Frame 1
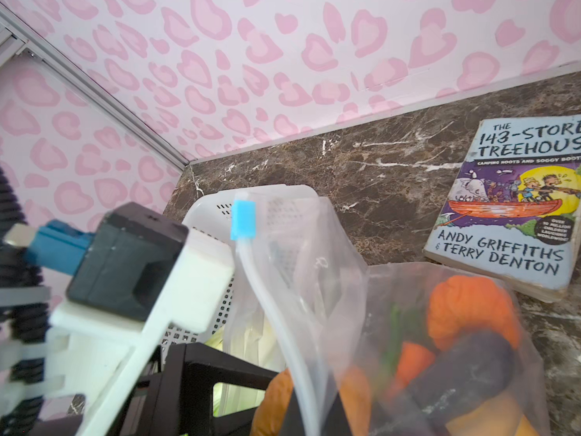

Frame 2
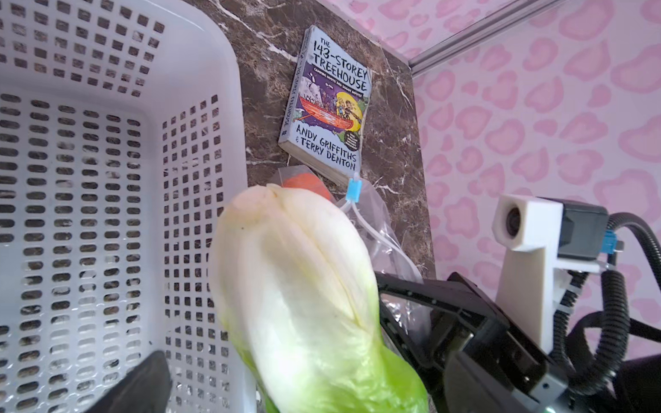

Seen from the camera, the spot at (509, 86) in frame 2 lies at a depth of 65.0 centimetres.
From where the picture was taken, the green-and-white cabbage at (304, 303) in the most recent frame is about 13.4 centimetres away.
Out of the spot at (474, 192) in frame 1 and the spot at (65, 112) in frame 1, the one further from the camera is the spot at (65, 112) in frame 1.
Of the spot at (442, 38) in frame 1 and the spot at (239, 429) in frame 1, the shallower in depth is the spot at (239, 429) in frame 1.
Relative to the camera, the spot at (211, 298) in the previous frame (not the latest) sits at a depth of 9.4 centimetres.
